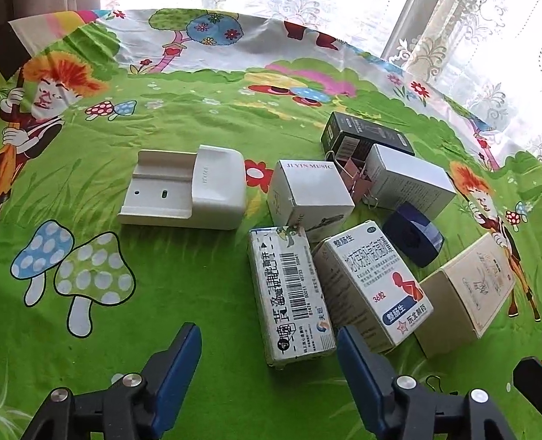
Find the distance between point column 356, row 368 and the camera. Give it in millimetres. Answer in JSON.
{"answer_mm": 83}
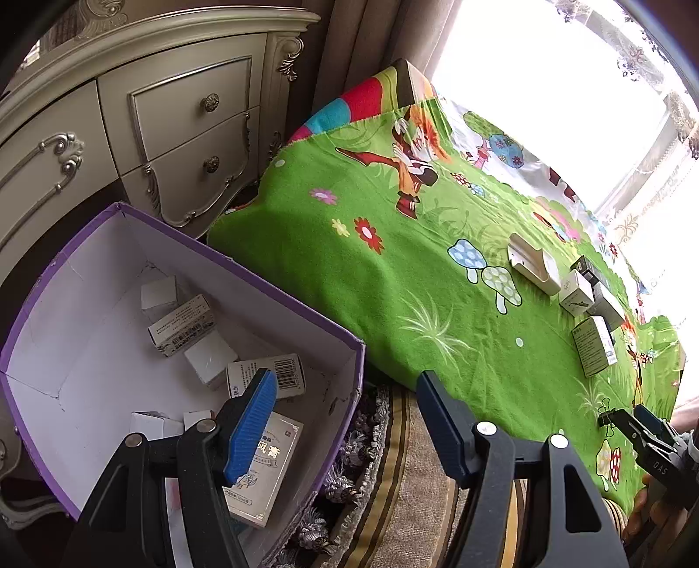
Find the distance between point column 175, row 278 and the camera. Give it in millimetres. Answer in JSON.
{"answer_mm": 250}
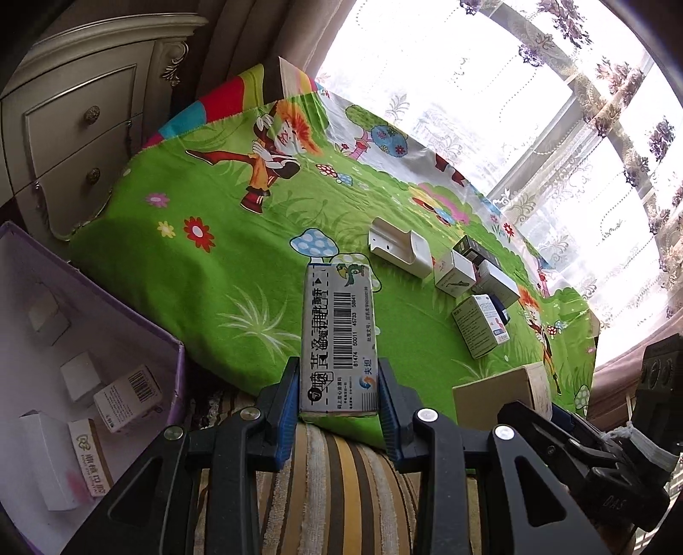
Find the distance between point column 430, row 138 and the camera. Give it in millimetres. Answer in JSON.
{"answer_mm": 555}
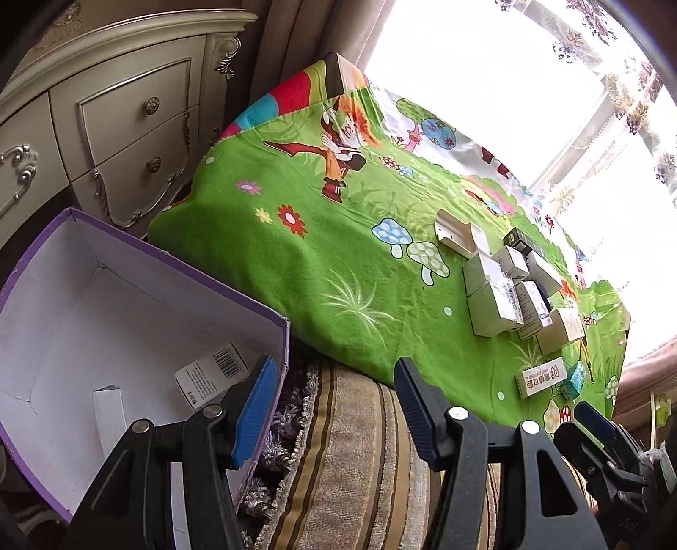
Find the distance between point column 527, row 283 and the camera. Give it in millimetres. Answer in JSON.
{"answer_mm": 274}
